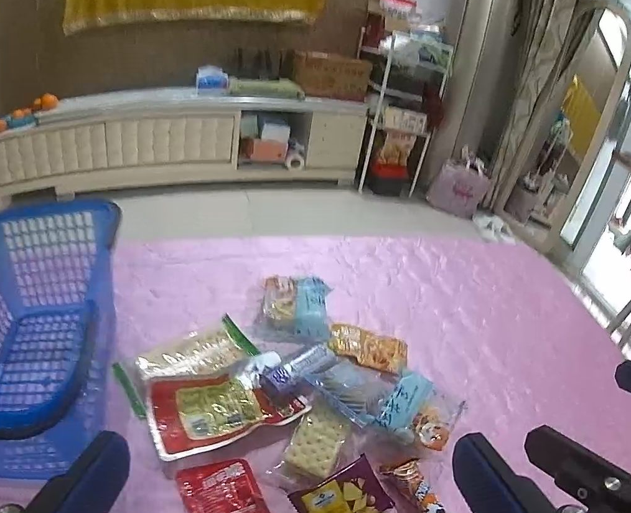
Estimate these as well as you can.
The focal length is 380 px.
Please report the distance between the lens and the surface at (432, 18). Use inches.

65.3 in

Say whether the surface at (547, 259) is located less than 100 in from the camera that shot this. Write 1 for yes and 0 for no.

1

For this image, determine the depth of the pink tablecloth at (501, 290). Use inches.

21.9 in

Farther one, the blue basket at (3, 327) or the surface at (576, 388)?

the surface at (576, 388)

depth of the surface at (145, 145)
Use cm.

142.0 cm

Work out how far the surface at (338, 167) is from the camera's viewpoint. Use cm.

178.4 cm

